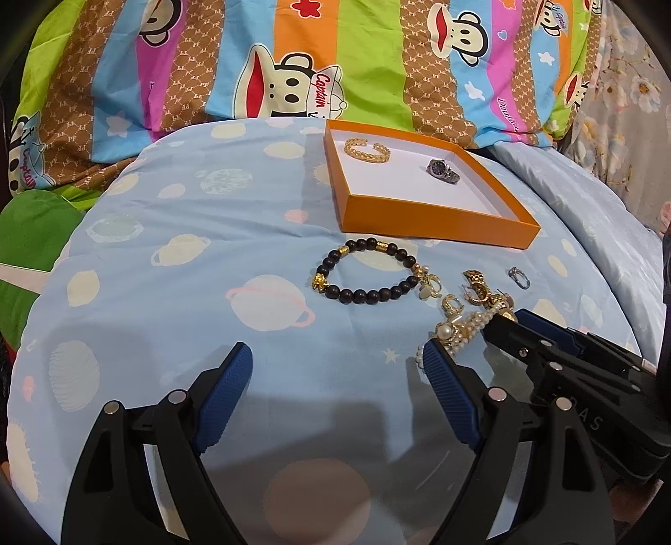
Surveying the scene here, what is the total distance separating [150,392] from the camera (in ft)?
0.316

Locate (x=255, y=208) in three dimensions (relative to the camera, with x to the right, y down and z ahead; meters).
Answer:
(-0.065, -0.052, 0.200)

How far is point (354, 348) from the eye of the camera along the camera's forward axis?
0.439 feet

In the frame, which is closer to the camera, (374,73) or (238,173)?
(238,173)

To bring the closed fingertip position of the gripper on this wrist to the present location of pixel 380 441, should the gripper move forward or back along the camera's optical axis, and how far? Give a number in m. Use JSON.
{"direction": "back", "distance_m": 0.029}

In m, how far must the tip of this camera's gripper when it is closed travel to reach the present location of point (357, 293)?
0.033

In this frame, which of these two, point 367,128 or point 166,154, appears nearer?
point 166,154

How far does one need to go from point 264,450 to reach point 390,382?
71 mm

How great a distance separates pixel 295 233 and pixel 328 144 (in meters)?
0.139

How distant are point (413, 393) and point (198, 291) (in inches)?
5.31

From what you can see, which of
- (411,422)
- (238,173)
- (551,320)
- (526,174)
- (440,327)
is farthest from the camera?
(526,174)

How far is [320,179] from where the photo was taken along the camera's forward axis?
244mm

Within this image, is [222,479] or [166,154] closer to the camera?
[222,479]

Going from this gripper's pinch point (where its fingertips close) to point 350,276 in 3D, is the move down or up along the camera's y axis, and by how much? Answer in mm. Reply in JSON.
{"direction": "up", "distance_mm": 32}

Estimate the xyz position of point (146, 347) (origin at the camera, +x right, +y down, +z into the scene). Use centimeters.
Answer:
(-10.5, 4.2, 11.1)

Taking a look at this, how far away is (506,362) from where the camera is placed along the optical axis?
135 mm

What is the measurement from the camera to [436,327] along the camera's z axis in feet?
0.488

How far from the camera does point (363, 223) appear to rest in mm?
183

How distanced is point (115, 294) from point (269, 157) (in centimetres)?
21.3

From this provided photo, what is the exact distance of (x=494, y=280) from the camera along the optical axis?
184 mm

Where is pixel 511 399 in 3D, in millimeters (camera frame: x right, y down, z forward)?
(59, 43, 64)

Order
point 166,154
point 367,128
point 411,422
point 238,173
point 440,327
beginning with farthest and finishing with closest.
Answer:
point 367,128 → point 166,154 → point 238,173 → point 440,327 → point 411,422

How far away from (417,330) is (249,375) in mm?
98

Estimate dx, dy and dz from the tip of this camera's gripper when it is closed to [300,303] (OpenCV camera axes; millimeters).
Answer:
(-20, -17, 17)

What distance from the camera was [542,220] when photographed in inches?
11.40

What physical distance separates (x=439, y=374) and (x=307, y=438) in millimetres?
65

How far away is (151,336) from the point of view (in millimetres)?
116
